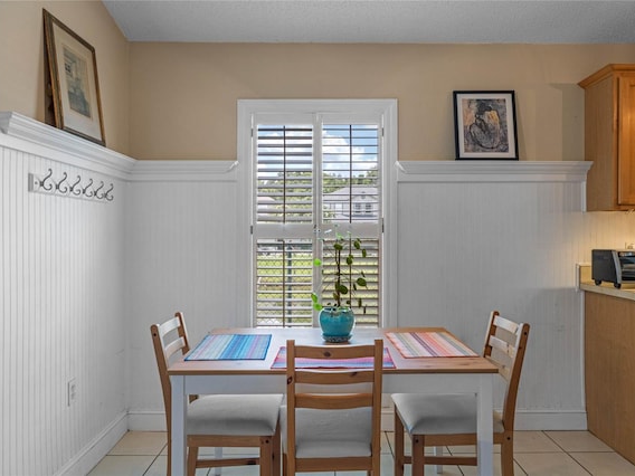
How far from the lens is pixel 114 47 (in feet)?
11.0

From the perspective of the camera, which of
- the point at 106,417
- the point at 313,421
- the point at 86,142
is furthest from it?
the point at 106,417

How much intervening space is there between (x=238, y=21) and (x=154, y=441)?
98.9 inches

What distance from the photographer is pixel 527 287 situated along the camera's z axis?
3548 mm

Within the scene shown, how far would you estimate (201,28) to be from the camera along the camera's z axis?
11.2 feet

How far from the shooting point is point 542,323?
11.7ft

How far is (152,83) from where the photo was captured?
3.60 m

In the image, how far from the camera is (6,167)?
86.1 inches

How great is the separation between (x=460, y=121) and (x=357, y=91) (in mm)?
673

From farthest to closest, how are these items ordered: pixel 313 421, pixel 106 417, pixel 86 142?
pixel 106 417 → pixel 86 142 → pixel 313 421

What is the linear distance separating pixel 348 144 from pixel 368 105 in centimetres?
28

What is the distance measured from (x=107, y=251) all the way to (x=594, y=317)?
9.56 ft

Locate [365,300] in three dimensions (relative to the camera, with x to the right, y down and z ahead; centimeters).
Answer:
(30, 40, 361)

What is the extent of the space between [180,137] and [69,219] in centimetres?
106

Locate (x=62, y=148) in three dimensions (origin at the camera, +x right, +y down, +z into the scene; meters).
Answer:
(-1.15, -0.40, 2.56)

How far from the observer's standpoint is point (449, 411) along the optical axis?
2.38 meters

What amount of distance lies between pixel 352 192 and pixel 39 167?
71.5 inches

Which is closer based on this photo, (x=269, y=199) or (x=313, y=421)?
(x=313, y=421)

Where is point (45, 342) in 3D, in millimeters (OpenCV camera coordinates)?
(-1185, 455, 2491)

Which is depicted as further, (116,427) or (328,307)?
(116,427)

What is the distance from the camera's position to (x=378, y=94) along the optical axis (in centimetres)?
357

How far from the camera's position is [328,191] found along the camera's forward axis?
3585mm

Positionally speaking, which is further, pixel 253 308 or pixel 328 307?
pixel 253 308
